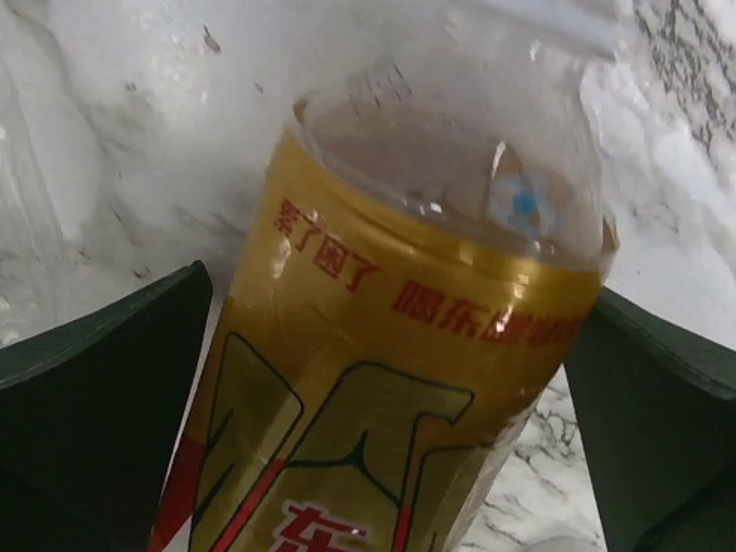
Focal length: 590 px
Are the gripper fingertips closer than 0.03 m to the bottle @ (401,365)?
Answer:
No
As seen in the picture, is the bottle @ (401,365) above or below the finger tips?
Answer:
Below
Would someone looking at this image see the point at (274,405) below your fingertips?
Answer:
Yes
